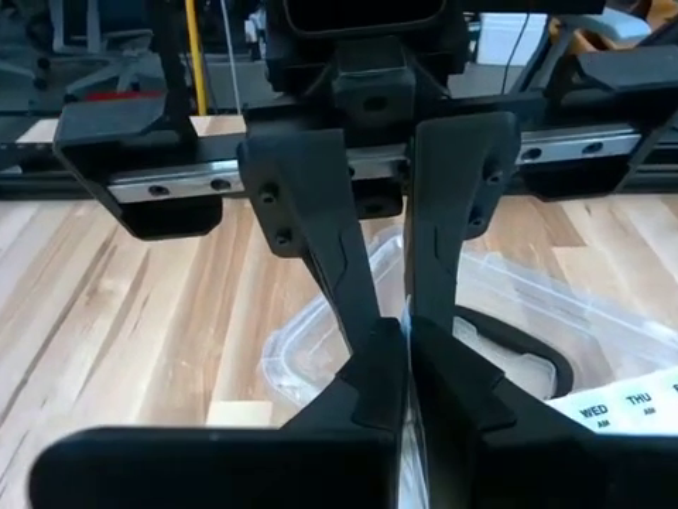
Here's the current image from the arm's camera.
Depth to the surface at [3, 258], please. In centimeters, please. 40.0 centimeters
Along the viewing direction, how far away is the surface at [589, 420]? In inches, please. 8.7 inches
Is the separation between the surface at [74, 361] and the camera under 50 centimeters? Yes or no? Yes
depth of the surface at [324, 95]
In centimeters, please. 13.4 centimeters
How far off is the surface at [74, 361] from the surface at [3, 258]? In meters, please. 0.153 meters
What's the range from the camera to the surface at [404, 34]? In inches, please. 5.1 inches
